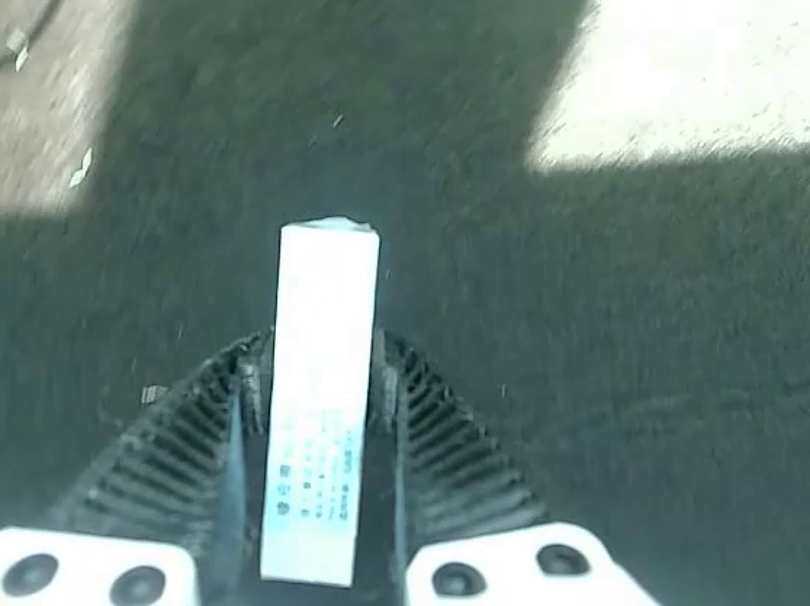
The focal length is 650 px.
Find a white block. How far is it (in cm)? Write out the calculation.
Position in the image: (325, 300)
Endpoints: (271, 397), (367, 403)
Size in pixels = sqrt((367 - 271)^2 + (403 - 397)^2) = 96 px
Actual size ≈ 1.8 cm
Distance from the camera = focal length * actual size / size in pixels = 650 * 1.8 / 96 = 12.2 cm
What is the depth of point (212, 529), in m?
0.087
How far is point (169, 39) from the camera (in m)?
0.203
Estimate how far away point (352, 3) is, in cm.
20.1
